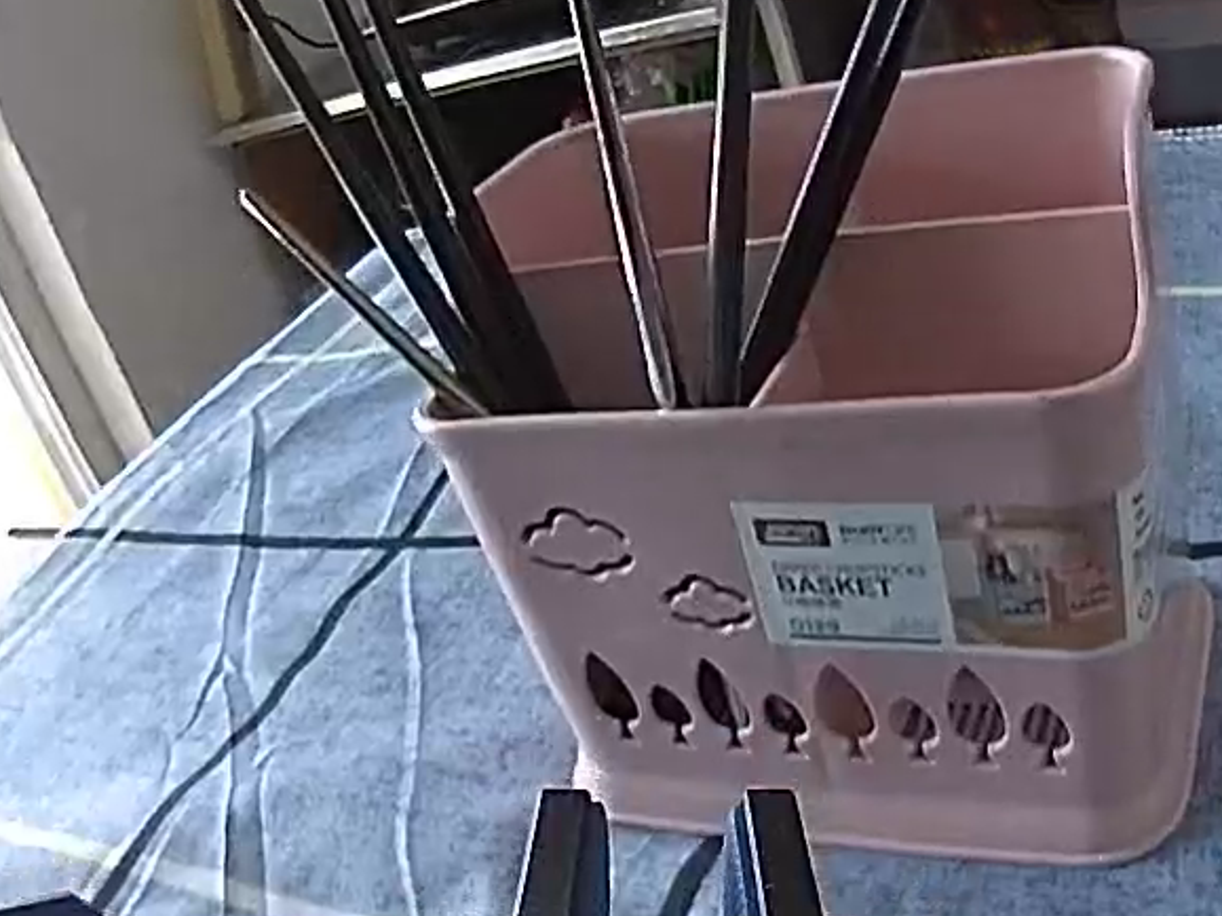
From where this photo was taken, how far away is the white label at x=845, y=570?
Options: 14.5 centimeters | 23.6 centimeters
23.6 centimeters
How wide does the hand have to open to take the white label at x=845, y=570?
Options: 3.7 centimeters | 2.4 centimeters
3.7 centimeters
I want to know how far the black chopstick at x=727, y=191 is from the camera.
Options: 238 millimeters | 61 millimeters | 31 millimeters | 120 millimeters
238 millimeters
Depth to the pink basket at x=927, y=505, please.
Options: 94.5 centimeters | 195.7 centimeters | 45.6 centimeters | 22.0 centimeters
22.0 centimeters
